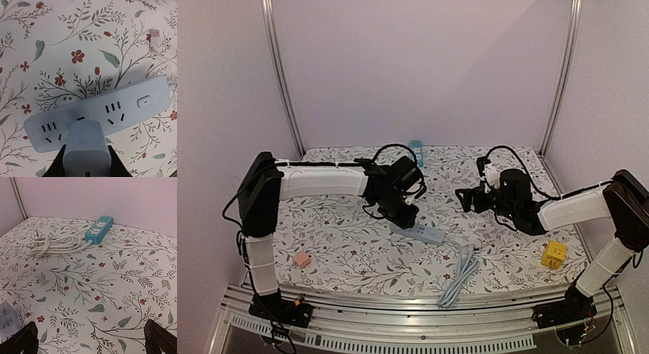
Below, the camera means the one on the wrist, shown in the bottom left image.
Q: Please report the distance between the fingertips and the teal power strip at pixel <99, 230>. Give it in m.
A: 0.350 meters.
